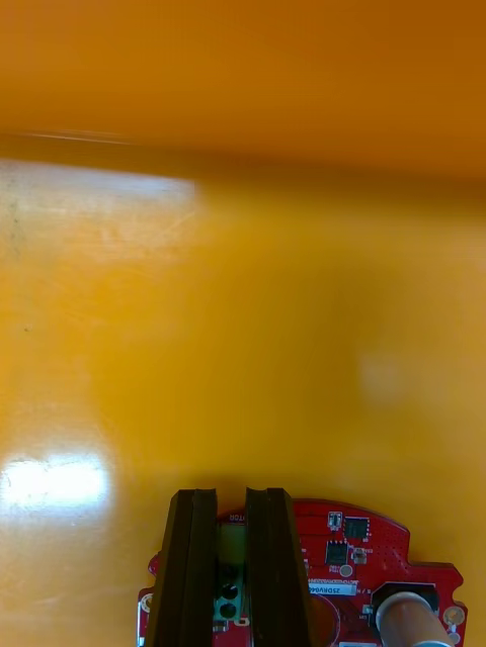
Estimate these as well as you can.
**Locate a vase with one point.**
I can't spot any vase.

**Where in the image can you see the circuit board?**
x=349, y=556

